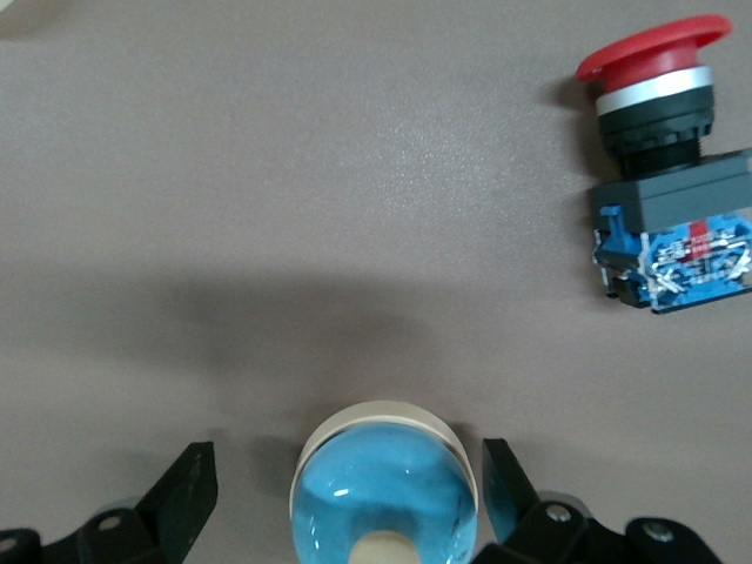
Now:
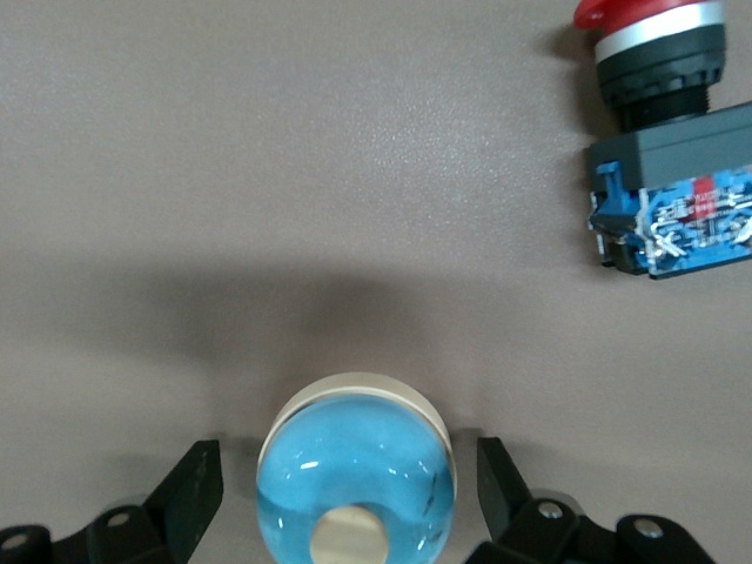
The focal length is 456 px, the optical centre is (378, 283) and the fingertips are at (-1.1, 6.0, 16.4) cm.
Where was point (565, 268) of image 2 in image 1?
[572, 299]
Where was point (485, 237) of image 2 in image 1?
[498, 273]
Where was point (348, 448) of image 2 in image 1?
[378, 475]
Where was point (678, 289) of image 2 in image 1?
[678, 317]
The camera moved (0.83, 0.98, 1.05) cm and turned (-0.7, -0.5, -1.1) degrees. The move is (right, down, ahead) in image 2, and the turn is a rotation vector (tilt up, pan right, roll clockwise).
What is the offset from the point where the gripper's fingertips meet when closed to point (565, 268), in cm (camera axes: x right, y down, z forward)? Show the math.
In image 1: (572, 299)
Lens distortion: small
Corrected for the turn = (572, 299) rotated by (0.7, 0.5, 1.1) degrees = (576, 297)
Disparity in y = 297 - 268 = 29 px
Pixels from centre = 297 - 283 = 14 px
Depth = (focal length * move down - pixels from centre * move ahead) / disparity = (456 * 0.98 - 14 * 1.05) / 29 = (446.88 - 14.7) / 29 = 432.18 / 29 = 14.9 cm
Right of the camera = (x - centre x) * depth / focal length = (565 - 378) * 14.9 / 456 = 6.1 cm
Down from the camera = (y - centre y) * depth / focal length = (268 - 283) * 14.9 / 456 = -0.5 cm
Offset = (right, down, depth) - fingertips = (6.1, -0.5, 14.9) - (-1.1, 6.0, 16.4) = (7.2, -6.5, -1.5) cm
Is that point where the fingertips would close? no
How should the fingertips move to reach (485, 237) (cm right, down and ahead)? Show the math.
In image 1: (498, 273)
Lens distortion: small
Corrected for the turn = (498, 273) rotated by (0.7, 0.5, 1.1) degrees = (503, 270)
Disparity in y = 270 - 237 = 33 px
Pixels from centre = 270 - 283 = -13 px
Depth = (focal length * move down - pixels from centre * move ahead) / disparity = (456 * 0.98 - (-13) * 1.05) / 33 = (446.88 - (-13.65)) / 33 = 460.53 / 33 = 14.0 cm
Right of the camera = (x - centre x) * depth / focal length = (485 - 378) * 14.0 / 456 = 3.3 cm
Down from the camera = (y - centre y) * depth / focal length = (237 - 283) * 14.0 / 456 = -1.4 cm
Offset = (right, down, depth) - fingertips = (3.3, -1.4, 14.0) - (-1.1, 6.0, 16.4) = (4.4, -7.4, -2.4) cm
Is that point where the fingertips would close? no
